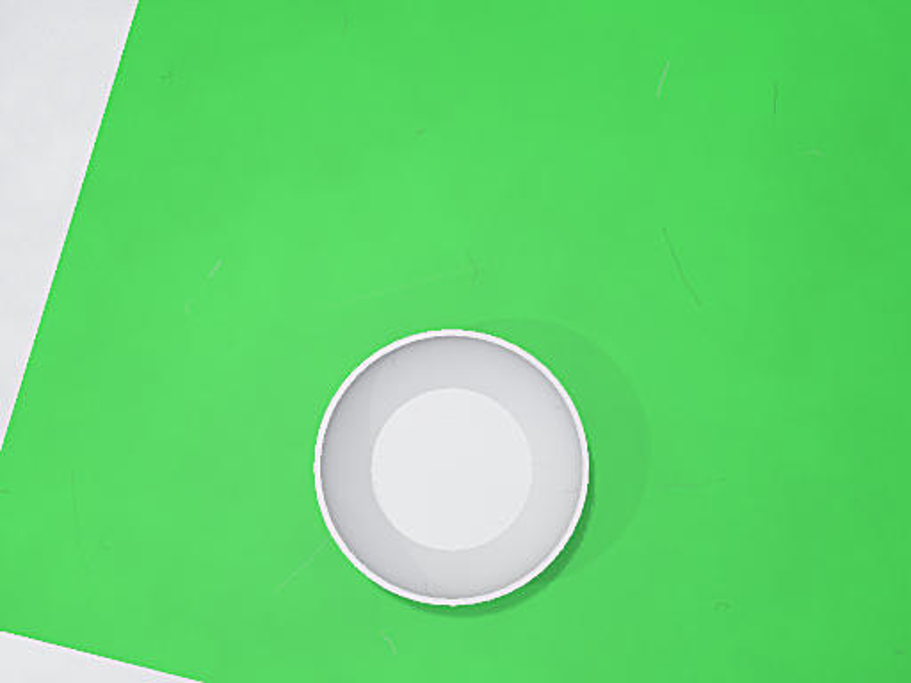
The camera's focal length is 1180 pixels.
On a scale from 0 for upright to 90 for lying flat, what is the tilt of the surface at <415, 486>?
90°

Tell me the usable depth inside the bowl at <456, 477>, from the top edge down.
21 millimetres

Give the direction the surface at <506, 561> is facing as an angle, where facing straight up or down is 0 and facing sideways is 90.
47°

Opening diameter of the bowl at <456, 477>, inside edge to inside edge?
84 millimetres

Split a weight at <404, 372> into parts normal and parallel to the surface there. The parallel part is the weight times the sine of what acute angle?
46°

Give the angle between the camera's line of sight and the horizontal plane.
81°

